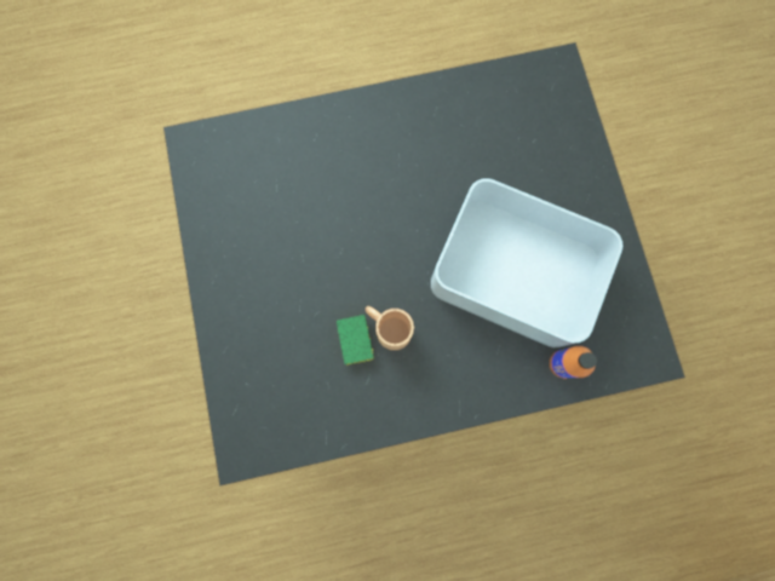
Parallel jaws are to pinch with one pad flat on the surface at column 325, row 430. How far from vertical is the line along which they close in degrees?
0

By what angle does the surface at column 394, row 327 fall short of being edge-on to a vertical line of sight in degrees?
90

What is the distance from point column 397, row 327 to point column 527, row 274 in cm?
29.9

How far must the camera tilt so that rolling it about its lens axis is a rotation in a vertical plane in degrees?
79

